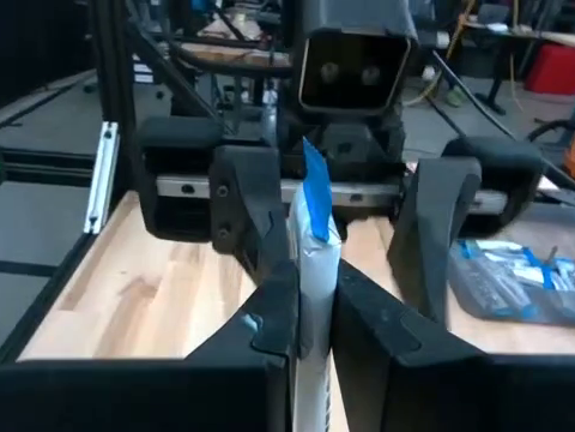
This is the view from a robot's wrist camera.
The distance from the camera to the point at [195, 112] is 0.5 m.
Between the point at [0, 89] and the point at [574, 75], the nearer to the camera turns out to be the point at [0, 89].
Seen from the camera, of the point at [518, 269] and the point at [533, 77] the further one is the point at [533, 77].
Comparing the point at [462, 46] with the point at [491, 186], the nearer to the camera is the point at [491, 186].
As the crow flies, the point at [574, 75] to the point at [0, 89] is 5.5 m.
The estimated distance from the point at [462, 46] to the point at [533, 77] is 1.0 m.
